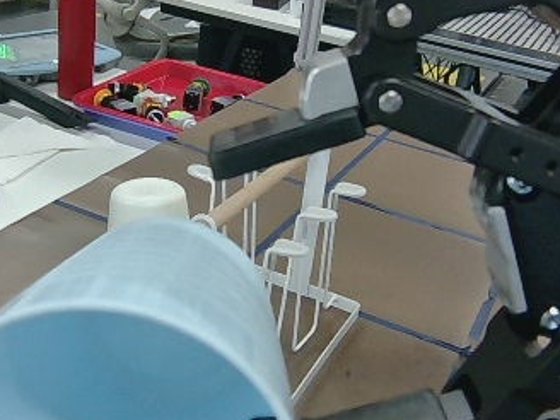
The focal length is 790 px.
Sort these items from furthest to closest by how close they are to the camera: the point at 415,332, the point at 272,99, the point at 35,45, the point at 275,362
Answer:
the point at 35,45, the point at 272,99, the point at 415,332, the point at 275,362

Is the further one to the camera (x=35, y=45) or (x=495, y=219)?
(x=35, y=45)

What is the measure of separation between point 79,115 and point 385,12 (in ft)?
3.788

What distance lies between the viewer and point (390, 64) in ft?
0.585

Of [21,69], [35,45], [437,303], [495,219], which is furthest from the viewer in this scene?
[35,45]

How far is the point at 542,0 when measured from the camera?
0.175m

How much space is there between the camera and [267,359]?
16.1 cm

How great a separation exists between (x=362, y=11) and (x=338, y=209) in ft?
2.652

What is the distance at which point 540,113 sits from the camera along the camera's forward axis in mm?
189

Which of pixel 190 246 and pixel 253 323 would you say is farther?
pixel 190 246

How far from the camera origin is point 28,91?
1302 mm

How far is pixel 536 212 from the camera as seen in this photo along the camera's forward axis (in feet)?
0.623

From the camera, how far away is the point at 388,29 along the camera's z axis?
0.174 m

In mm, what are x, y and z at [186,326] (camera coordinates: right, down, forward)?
(-17, 21, 145)

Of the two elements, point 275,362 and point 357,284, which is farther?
point 357,284

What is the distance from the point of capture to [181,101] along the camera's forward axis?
1.399m

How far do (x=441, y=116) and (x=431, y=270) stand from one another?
0.721 m

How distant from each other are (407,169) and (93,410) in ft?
3.130

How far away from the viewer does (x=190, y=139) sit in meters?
1.113

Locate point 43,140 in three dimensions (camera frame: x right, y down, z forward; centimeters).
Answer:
(-36.9, -10.8, 121.9)

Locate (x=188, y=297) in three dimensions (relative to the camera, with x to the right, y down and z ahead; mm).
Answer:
(-18, 18, 159)

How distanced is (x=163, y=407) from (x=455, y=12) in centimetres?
12.7

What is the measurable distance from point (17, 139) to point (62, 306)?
1.129 m
